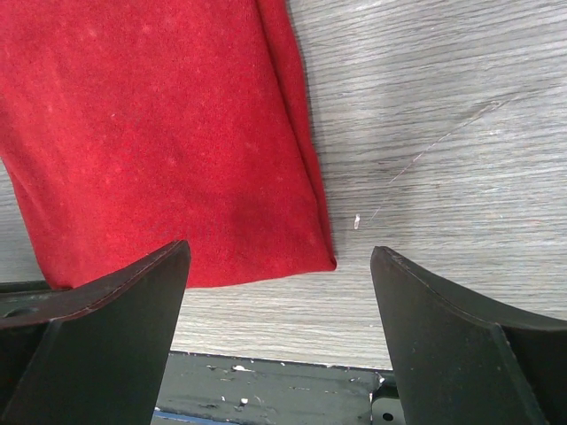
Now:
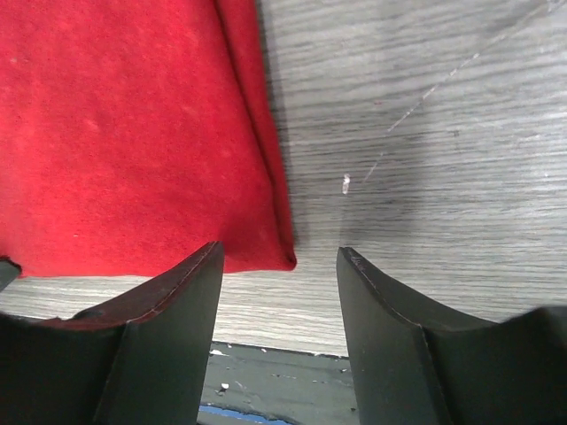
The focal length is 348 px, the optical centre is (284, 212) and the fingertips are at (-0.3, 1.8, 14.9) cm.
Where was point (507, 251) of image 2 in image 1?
[478, 273]
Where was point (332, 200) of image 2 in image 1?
[346, 234]
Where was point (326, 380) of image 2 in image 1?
[336, 390]
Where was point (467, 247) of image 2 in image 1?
[449, 270]
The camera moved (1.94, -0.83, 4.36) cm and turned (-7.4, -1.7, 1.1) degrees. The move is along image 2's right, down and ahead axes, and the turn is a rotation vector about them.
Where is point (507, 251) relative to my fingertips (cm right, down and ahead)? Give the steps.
Same point in image 1: (478, 273)
Lens distortion: small
With the camera's turn undone = (478, 273) rotated by (7.4, 1.7, -1.1) degrees = (490, 224)
Parallax in y = 224 - 251 = -27 px
Pixels from centre = 224 - 212 = 12 px
Depth = (focal length * move down - pixels from centre * move ahead) / parallax = (348 * (-0.83) - 12 * 4.36) / (-27) = (-288.84 - 52.32) / (-27) = -341.16 / (-27) = 12.6 cm
Right of the camera = (x - centre x) * depth / focal length = (507 - 284) * 12.6 / 348 = 8.1 cm
Down from the camera = (y - centre y) * depth / focal length = (251 - 212) * 12.6 / 348 = 1.4 cm
Offset = (right, down, depth) - fingertips = (8.1, 1.4, 12.6) - (-0.3, 1.8, 14.9) = (8.4, -0.4, -2.3) cm
Between the fingers? no
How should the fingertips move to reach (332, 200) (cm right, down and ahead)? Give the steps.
Same point in image 1: (346, 234)
Lens distortion: small
With the camera's turn undone = (346, 234) rotated by (7.4, 1.7, -1.1) degrees = (357, 188)
Parallax in x = 357 - 332 = 25 px
Pixels from centre = 357 - 284 = 73 px
Depth = (focal length * move right - pixels from centre * move ahead) / parallax = (348 * 1.94 - 73 * 4.36) / 25 = (675.12 - 318.28) / 25 = 356.84 / 25 = 14.3 cm
Right of the camera = (x - centre x) * depth / focal length = (332 - 284) * 14.3 / 348 = 2.0 cm
Down from the camera = (y - centre y) * depth / focal length = (200 - 212) * 14.3 / 348 = -0.5 cm
Offset = (right, down, depth) - fingertips = (2.0, -0.5, 14.3) - (-0.3, 1.8, 14.9) = (2.3, -2.3, -0.6) cm
Between the fingers? no
